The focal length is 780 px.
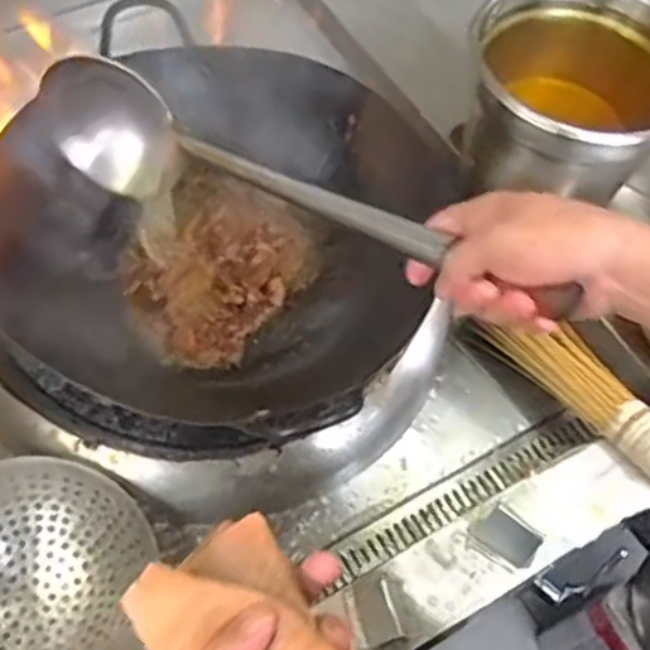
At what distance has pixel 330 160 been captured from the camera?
844mm

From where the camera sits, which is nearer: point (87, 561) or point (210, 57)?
point (87, 561)

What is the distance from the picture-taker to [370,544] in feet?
2.598

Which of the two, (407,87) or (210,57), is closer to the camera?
(210,57)

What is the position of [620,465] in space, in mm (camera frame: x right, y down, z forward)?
(296, 141, 782)

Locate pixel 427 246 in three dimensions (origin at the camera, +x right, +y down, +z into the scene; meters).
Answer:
(0.067, -0.051, 0.519)

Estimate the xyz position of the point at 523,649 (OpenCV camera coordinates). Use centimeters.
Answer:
(33.5, 54.9, 130.3)

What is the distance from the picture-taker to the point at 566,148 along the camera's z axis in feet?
2.536

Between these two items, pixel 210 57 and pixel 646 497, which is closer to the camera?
pixel 646 497

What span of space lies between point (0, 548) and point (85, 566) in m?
0.079

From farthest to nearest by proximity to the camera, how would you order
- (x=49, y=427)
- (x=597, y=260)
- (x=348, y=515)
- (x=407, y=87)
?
(x=407, y=87) → (x=348, y=515) → (x=49, y=427) → (x=597, y=260)

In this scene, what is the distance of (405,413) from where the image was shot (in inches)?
35.87

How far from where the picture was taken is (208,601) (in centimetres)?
38.4

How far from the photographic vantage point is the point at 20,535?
72.8 centimetres

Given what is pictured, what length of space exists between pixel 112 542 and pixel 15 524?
94 mm

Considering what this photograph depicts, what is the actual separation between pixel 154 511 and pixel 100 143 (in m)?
0.357

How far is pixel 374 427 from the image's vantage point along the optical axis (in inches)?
35.15

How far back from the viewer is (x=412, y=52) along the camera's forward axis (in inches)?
41.46

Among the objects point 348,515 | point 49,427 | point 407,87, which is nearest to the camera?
point 49,427

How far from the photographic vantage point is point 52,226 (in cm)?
75.1

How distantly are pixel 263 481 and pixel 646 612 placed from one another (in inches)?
27.39

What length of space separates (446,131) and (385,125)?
197 mm

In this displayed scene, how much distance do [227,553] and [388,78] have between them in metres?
0.775
